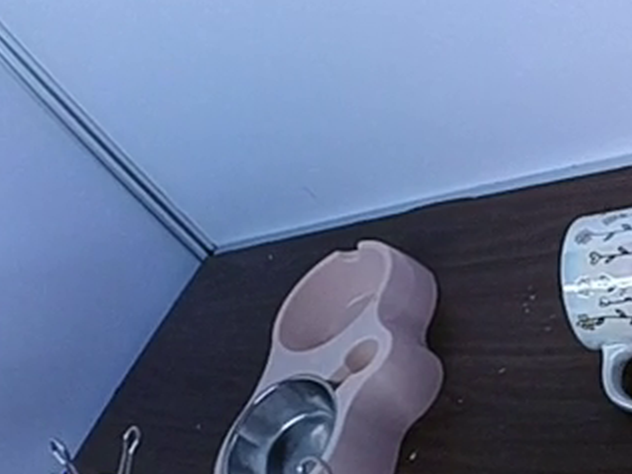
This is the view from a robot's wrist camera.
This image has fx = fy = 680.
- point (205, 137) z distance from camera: 88.9 centimetres
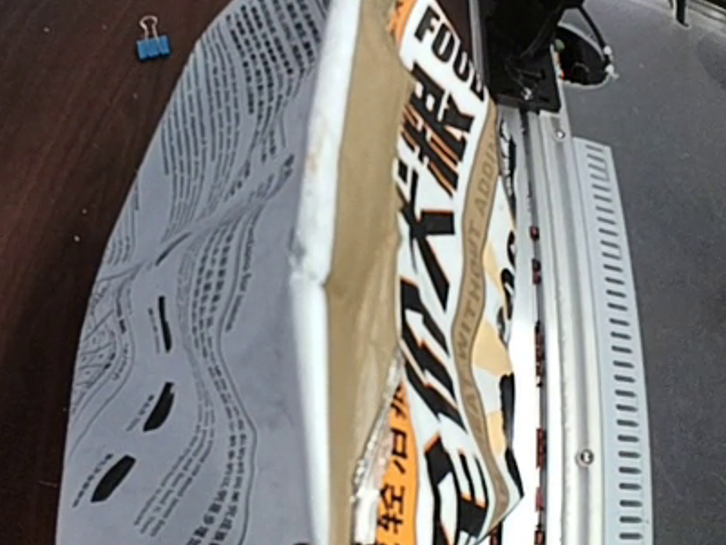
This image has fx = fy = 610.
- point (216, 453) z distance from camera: 14.3 centimetres
